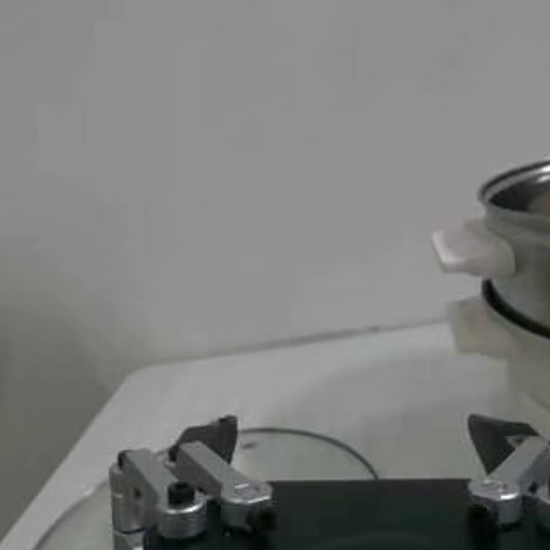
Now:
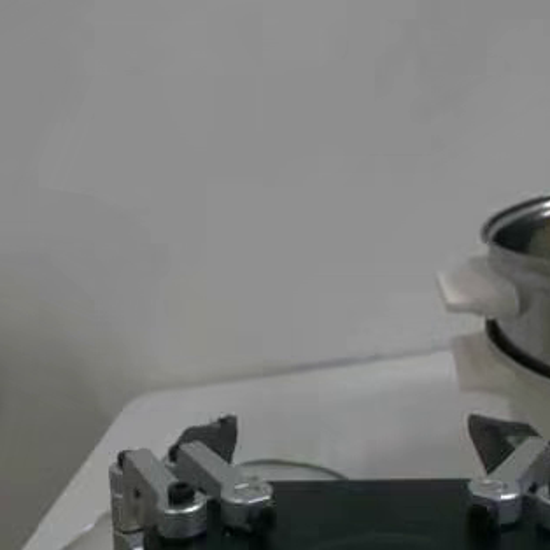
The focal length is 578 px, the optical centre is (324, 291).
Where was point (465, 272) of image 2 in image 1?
[460, 234]
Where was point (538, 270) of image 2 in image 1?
[534, 227]
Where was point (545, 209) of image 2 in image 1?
[543, 174]
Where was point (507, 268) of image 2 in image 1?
[503, 228]
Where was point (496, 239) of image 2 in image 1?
[493, 200]
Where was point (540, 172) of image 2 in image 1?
[540, 141]
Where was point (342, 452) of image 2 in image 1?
[340, 421]
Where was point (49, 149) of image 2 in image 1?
[44, 120]
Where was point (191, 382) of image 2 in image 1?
[190, 355]
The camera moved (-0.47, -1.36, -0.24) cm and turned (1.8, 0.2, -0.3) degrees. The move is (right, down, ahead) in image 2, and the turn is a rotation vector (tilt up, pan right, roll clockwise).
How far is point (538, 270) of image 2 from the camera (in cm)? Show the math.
Match in image 1: (534, 227)
Lens distortion: small
Without the rotation = (534, 227) rotated by (-1.8, -0.2, 0.3) degrees = (531, 246)
Disparity in y = 246 - 270 = -24 px
Pixels from centre = 246 - 291 = -45 px
Depth = (focal length * move down - pixels from centre * move ahead) / disparity = (578 * (-1.36) - (-45) * (-0.24)) / (-24) = (-786.08 - 10.8) / (-24) = -796.88 / (-24) = 33.2 cm
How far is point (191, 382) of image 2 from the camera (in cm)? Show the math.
Match in image 1: (190, 355)
Lens distortion: small
Without the rotation = (190, 355) rotated by (-1.8, -0.2, 0.3) degrees = (187, 373)
Disparity in y = 373 - 382 = -9 px, too small to triangulate
Depth: about 78.2 cm
